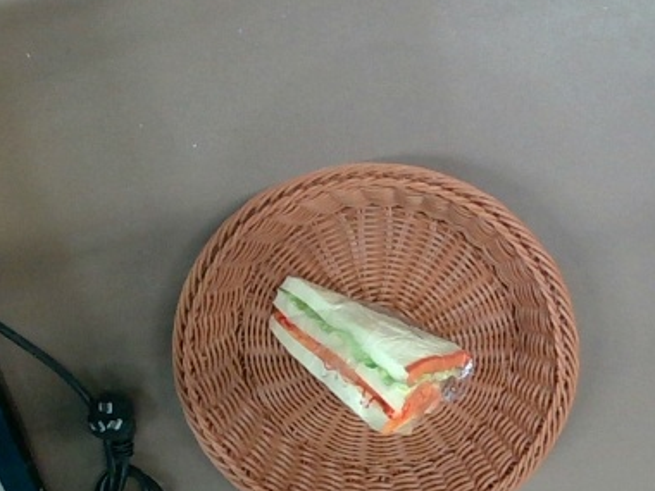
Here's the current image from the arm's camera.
(1) Tell me by how much the point at column 18, row 68 is farther from the camera than the sandwich seen at column 369, row 355.
Solution: 8.1 centimetres
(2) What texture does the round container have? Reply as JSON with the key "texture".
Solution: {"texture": "woven"}
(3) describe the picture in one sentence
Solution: A wedge-shaped sandwich sits in a round brown wicker basket on a grey-brown surface, with a black cable at the lower left.
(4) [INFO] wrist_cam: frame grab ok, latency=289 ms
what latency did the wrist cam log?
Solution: The logged latency was 289 ms.
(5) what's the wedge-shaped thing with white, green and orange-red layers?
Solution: It's a sandwich.
(6) How far is the round reddish-brown wicker basket seen at column 504, row 412 from the point at column 497, row 410?
Solution: 0.7 centimetres
